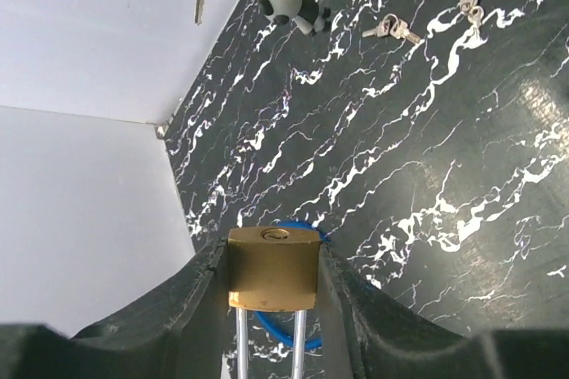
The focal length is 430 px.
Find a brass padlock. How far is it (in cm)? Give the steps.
Location: (273, 253)
Opposite edges: (274, 227), (274, 311)
Apparent size = 311 − 227 = 84 px
True size ≈ 2.7 cm
Distance from the camera = focal length × true size / apparent size = 430 × 2.7 / 84 = 13.8 cm
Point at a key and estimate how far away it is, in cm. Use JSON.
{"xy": [382, 29], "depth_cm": 49.2}
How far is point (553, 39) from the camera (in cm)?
35.7
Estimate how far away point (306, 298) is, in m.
0.141
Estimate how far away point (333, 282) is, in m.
0.106
